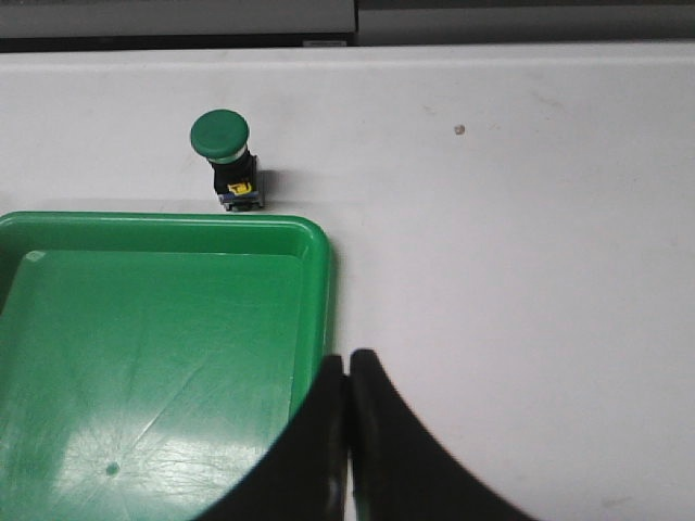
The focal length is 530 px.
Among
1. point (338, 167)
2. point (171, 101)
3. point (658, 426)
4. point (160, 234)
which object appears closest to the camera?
point (658, 426)

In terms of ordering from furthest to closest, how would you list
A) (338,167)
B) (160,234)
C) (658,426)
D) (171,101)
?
(171,101)
(338,167)
(160,234)
(658,426)

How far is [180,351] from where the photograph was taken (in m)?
0.360

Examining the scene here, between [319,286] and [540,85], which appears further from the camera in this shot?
[540,85]

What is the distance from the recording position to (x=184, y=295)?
1.242 ft

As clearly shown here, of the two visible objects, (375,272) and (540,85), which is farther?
(540,85)

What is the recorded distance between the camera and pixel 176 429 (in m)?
0.337

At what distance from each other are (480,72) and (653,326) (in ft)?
0.794

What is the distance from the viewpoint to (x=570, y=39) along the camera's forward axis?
473mm

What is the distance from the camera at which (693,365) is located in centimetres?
34.1

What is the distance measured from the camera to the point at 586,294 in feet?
1.198

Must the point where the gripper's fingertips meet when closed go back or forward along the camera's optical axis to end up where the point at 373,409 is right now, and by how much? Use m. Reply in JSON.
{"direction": "back", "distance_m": 0.029}

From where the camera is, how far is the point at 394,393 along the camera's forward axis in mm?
93

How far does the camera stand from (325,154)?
0.428 meters

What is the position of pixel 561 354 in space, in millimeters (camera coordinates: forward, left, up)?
(348, -141, -69)

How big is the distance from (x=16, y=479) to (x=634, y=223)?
0.442 metres

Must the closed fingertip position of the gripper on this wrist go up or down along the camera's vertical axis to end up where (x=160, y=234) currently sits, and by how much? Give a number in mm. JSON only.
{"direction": "up", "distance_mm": 41}

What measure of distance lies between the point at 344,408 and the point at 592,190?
369 millimetres

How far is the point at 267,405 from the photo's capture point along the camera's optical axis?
341 mm

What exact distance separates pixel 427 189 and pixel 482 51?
0.150 metres

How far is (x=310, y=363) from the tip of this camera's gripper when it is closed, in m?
0.216

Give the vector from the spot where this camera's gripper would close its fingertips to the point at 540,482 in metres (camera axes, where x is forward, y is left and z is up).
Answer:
(0.198, -0.111, -0.105)

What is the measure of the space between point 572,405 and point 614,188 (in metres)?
0.168

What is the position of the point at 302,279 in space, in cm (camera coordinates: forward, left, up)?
(37.9, 2.9, -2.2)

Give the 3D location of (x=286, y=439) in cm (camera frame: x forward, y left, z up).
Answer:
(8.0, 0.9, -2.9)

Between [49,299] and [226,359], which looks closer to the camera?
[226,359]
